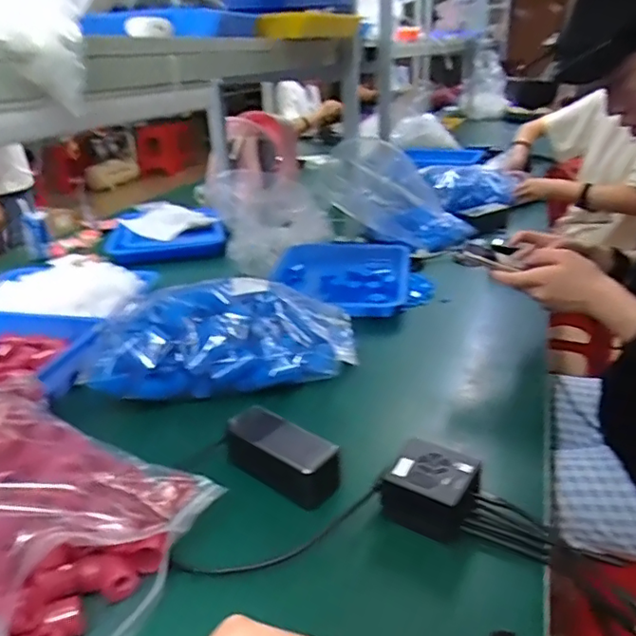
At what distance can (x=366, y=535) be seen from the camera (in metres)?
0.54

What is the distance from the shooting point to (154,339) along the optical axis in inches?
28.92

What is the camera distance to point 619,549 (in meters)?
0.81

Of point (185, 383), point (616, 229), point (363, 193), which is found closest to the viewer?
point (185, 383)

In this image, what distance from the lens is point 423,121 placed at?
8.588 feet

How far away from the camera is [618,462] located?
83.9 centimetres

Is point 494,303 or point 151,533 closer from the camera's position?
point 151,533

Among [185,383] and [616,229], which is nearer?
[185,383]

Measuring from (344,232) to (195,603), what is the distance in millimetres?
1136

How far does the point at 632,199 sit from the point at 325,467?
1576 mm

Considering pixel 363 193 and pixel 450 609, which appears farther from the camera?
pixel 363 193

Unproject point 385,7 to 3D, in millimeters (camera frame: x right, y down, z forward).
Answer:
(194, -890, 1602)

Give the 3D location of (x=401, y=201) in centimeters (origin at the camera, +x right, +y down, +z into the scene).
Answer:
(20.6, -28.8, 138.7)

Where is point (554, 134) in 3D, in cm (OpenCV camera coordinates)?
(88.2, -68.4, 208.4)

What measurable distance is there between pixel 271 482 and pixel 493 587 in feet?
0.78

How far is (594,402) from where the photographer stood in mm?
1032

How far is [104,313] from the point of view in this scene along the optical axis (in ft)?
3.33

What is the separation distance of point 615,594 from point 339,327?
0.45 metres

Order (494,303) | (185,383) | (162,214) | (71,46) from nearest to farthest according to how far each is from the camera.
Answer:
(71,46) → (185,383) → (494,303) → (162,214)

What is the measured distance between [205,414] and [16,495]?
12.21 inches

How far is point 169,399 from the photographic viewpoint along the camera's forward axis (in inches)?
29.85

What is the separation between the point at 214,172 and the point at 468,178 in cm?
74.2

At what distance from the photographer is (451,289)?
1.12 m
